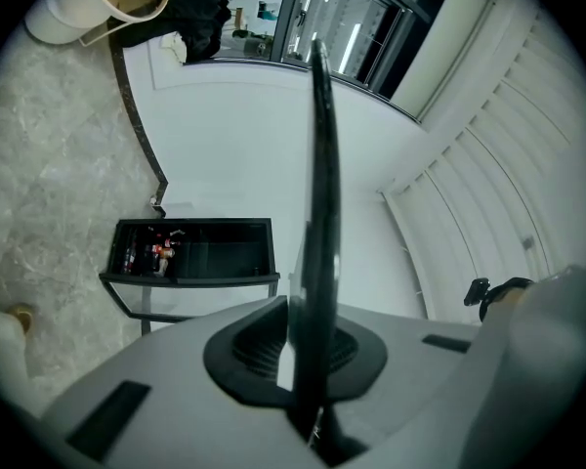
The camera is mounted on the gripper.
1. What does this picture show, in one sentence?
It is a wide-angle view of an indoor space with white walls, a marble-look floor, a black open-topped container on a stand, and a dark upright part of the device in the foreground.
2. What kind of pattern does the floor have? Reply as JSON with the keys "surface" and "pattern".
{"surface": "floor", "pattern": "marbled"}
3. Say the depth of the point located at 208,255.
98.9 centimetres
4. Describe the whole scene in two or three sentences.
A fisheye camera looks over a pale grey device with a dark upright piece in the middle, inside a room with white walls. To the left, a black open-topped container with a few small red and pale items in it stands by a grey marbled floor. A window is at the top, with a dark cloth and a white bucket-like container near the top left, and a ridged white panel is on the right.
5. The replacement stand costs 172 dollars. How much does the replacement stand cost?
172 dollars
